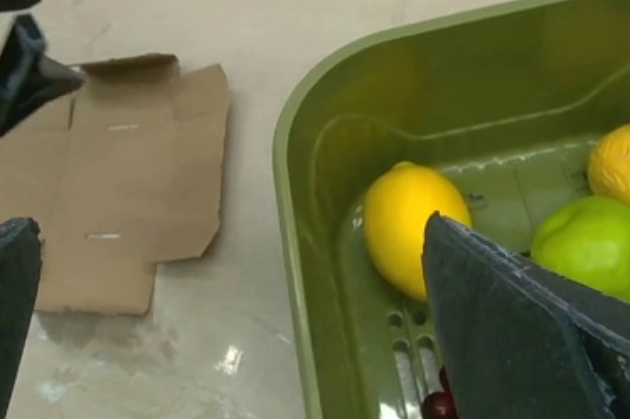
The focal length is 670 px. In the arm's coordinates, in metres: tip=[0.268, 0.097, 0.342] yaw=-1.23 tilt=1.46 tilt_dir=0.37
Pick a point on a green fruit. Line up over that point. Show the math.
Green fruit: pixel (597, 241)
Spot straight below the gripper: (327, 396)
Gap right in the picture ≈ 0.145 m
Gap up in the picture ≈ 0.086 m
Picture right, in the arm's axes = (cos(yaw), sin(yaw)) = (cos(-1.23), sin(-1.23)) = (0.334, -0.942)
Picture up, in the arm's axes = (-sin(yaw), cos(yaw)) = (0.942, 0.334)
Move = gap right × picture right + gap up × picture up = 0.145 × (0.334, -0.942) + 0.086 × (0.942, 0.334) = (0.129, -0.108) m
Target = tip + move = (0.268, 0.097) + (0.129, -0.108) = (0.397, -0.011) m
Distance to move = √(0.129² + (-0.108)²) = 0.168 m
Lined up already (within 0.02 m)? 0.168 ≥ 0.02, so no
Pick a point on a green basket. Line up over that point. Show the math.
Green basket: pixel (499, 95)
Spot straight below the gripper: (327, 396)
Gap right in the picture ≈ 0.115 m
Gap up in the picture ≈ 0.189 m
Picture right, in the arm's axes = (cos(yaw), sin(yaw)) = (cos(-1.23), sin(-1.23)) = (0.334, -0.942)
Picture up, in the arm's axes = (-sin(yaw), cos(yaw)) = (0.942, 0.334)
Move = gap right × picture right + gap up × picture up = 0.115 × (0.334, -0.942) + 0.189 × (0.942, 0.334) = (0.216, -0.045) m
Target = tip + move = (0.268, 0.097) + (0.216, -0.045) = (0.484, 0.052) m
Distance to move = √(0.216² + (-0.045)²) = 0.221 m
Lined up already (within 0.02 m)? 0.221 ≥ 0.02, so no
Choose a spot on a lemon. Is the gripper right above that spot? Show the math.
Lemon: pixel (410, 194)
Spot straight below the gripper: (327, 396)
Gap right in the picture ≈ 0.051 m
Gap up in the picture ≈ 0.129 m
Picture right, in the arm's axes = (cos(yaw), sin(yaw)) = (cos(-1.23), sin(-1.23)) = (0.334, -0.942)
Picture up, in the arm's axes = (-sin(yaw), cos(yaw)) = (0.942, 0.334)
Move = gap right × picture right + gap up × picture up = 0.051 × (0.334, -0.942) + 0.129 × (0.942, 0.334) = (0.139, -0.005) m
Target = tip + move = (0.268, 0.097) + (0.139, -0.005) = (0.407, 0.092) m
Distance to move = √(0.139² + (-0.005)²) = 0.139 m
Lined up (within 0.02 m)? 0.139 ≥ 0.02, so no
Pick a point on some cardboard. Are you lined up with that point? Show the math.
Cardboard: pixel (117, 165)
Spot straight below the gripper: (327, 396)
Gap right in the picture ≈ -0.184 m
Gap up in the picture ≈ 0.234 m
Picture right, in the arm's axes = (cos(yaw), sin(yaw)) = (cos(-1.23), sin(-1.23)) = (0.334, -0.942)
Picture up, in the arm's axes = (-sin(yaw), cos(yaw)) = (0.942, 0.334)
Move = gap right × picture right + gap up × picture up = -0.184 × (0.334, -0.942) + 0.234 × (0.942, 0.334) = (0.159, 0.251) m
Target = tip + move = (0.268, 0.097) + (0.159, 0.251) = (0.427, 0.348) m
Distance to move = √(0.159² + 0.251²) = 0.297 m
Lined up (within 0.02 m)? 0.297 ≥ 0.02, so no
